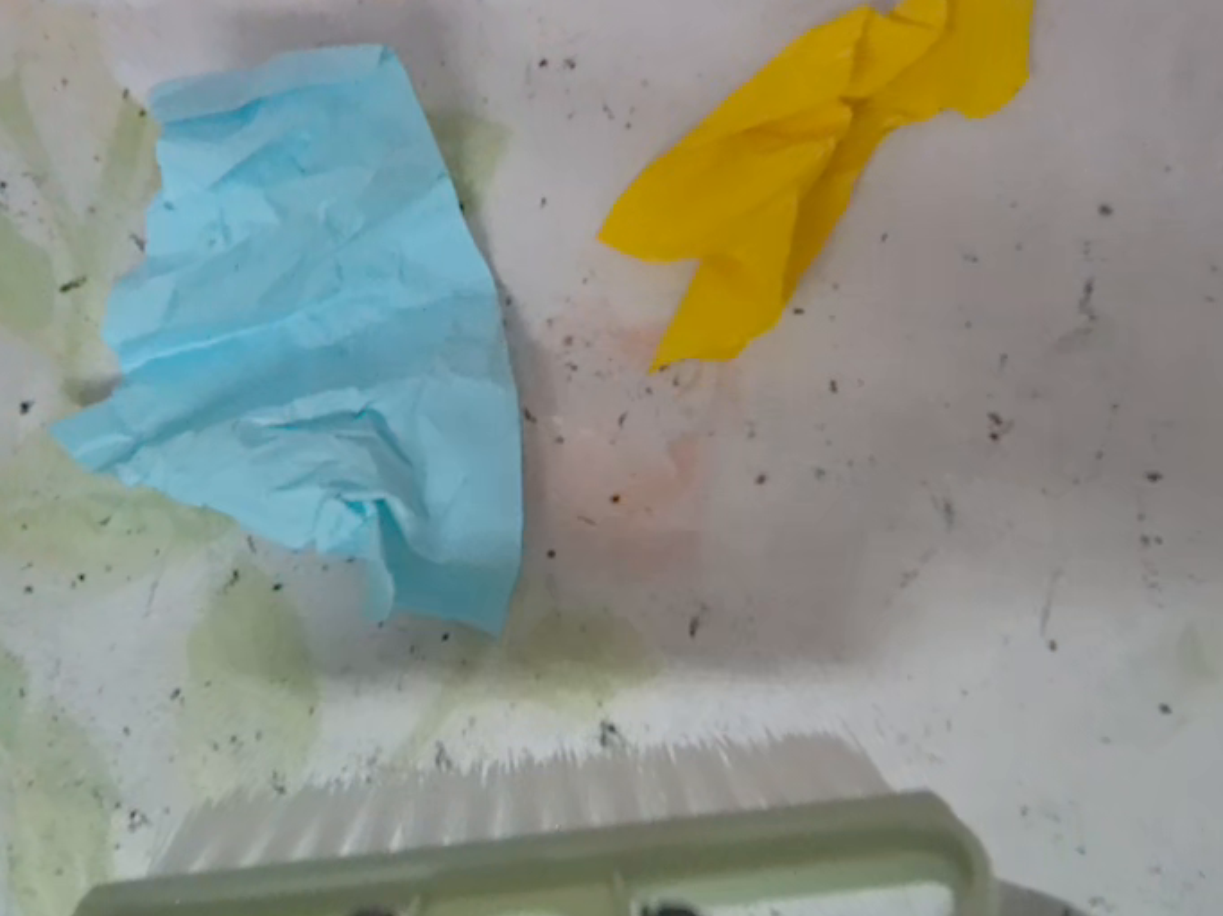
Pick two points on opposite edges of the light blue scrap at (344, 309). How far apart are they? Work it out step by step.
Real size ≈ 7.5 cm
Edge pixels: (274, 541), (411, 91)
Apparent size = √((411 - 274)² + (541 - 91)²) = 470 px
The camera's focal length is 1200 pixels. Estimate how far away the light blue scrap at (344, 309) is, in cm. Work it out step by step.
Depth = focal length · real size / apparent size = 1200 · 7.5 / 470 = 19.1 cm
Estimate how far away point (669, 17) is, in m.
0.223
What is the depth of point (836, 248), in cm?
21.6
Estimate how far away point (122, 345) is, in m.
0.209
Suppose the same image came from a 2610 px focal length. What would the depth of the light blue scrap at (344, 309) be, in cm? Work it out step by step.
Depth = focal length · real size / apparent size = 2610 · 7.5 / 470 = 41.6 cm
